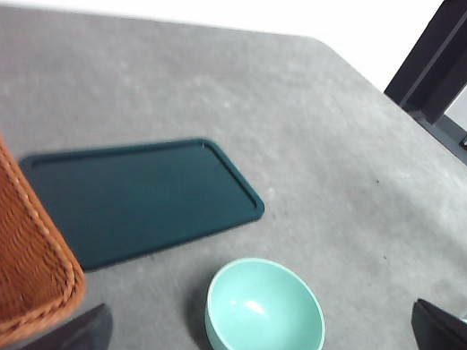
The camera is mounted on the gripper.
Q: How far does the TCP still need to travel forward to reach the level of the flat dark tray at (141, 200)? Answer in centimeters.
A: 35.3 cm
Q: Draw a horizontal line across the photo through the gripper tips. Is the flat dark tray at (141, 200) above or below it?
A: above
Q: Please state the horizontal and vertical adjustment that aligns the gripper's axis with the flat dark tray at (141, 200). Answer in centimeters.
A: 14.6 cm left, 8.1 cm down
